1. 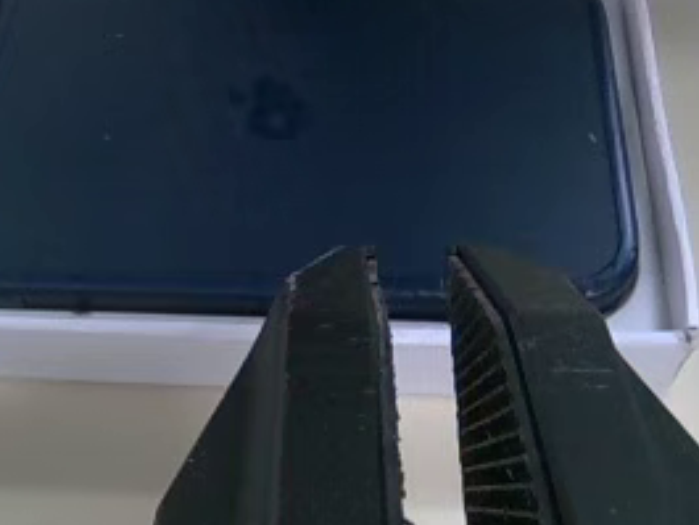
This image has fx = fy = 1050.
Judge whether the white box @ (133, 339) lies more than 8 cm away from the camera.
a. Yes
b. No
a. Yes
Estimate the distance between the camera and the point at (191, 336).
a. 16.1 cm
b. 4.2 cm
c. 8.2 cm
a. 16.1 cm
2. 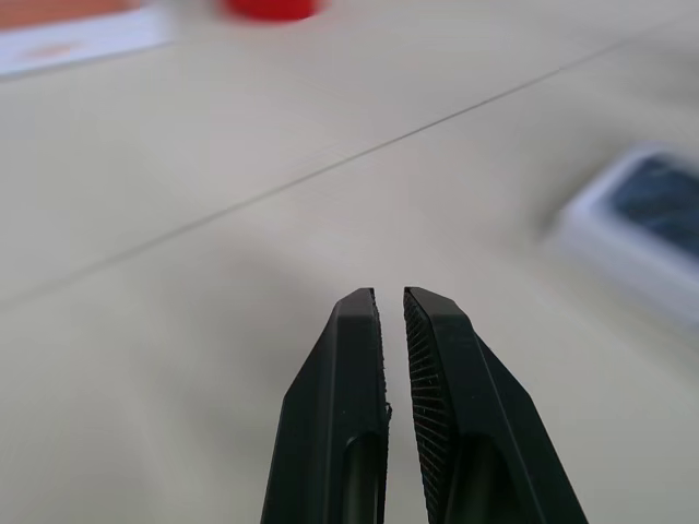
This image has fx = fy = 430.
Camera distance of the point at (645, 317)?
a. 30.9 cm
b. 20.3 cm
b. 20.3 cm
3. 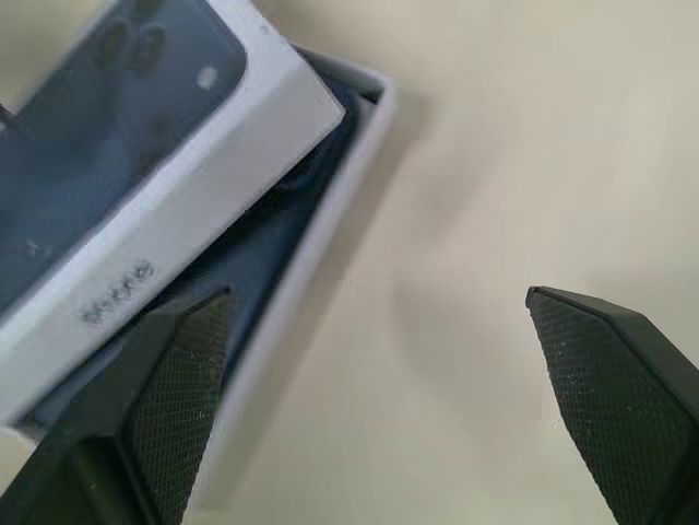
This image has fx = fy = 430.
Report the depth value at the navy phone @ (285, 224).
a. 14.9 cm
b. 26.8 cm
a. 14.9 cm
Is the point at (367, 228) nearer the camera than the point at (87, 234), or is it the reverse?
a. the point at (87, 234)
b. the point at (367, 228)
a. the point at (87, 234)
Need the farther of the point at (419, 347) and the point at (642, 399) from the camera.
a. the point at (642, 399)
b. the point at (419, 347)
b. the point at (419, 347)
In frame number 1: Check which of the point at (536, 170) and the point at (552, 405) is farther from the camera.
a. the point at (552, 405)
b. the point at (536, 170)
b. the point at (536, 170)
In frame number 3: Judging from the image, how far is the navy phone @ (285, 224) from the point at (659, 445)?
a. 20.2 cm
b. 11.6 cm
b. 11.6 cm
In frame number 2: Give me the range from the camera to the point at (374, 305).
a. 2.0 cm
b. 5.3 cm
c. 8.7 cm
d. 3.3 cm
c. 8.7 cm
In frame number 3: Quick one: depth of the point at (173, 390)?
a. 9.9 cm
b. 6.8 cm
b. 6.8 cm
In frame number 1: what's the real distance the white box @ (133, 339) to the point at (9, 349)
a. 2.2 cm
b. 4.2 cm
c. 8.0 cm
a. 2.2 cm
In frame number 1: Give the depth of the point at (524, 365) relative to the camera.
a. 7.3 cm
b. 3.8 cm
a. 7.3 cm
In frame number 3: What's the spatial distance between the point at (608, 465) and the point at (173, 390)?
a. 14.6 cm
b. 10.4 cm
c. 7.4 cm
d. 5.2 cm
c. 7.4 cm
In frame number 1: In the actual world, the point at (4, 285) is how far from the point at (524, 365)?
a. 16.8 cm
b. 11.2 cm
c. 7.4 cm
b. 11.2 cm
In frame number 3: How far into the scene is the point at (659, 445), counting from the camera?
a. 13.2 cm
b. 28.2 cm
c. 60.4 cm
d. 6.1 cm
d. 6.1 cm
